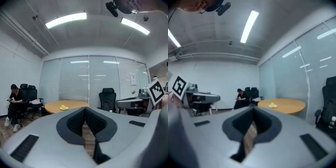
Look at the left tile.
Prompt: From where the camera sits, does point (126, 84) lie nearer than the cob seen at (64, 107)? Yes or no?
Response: No.

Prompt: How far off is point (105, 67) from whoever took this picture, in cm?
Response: Depth: 162.5 centimeters.

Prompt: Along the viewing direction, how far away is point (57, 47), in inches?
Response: About 77.8 inches from the camera.

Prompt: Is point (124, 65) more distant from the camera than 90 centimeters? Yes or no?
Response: Yes.

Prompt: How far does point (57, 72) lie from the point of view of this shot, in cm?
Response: It's 180.5 centimeters away.

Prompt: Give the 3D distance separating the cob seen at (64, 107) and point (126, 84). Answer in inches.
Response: It comes to 80.9 inches.

